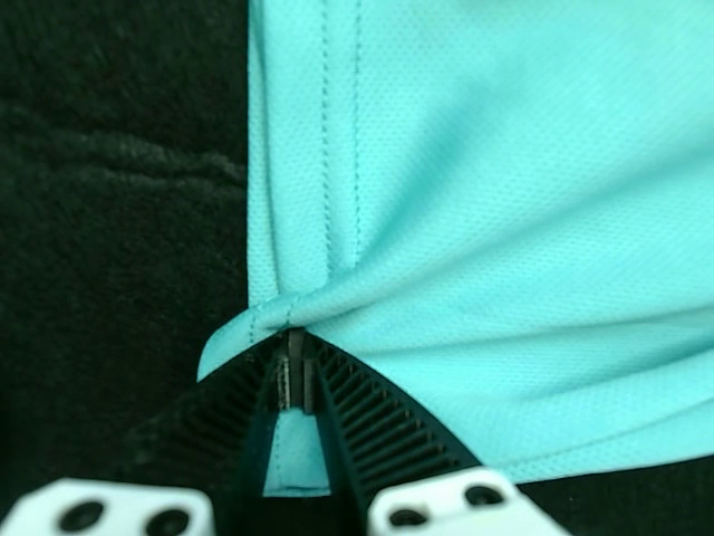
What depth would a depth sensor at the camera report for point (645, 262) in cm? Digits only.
13.2
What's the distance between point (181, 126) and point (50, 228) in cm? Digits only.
4.5
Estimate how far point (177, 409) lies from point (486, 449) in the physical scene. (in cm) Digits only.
8.8
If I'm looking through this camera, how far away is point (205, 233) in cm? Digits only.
13.8
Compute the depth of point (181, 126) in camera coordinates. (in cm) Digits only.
13.1
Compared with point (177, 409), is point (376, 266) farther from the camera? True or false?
true
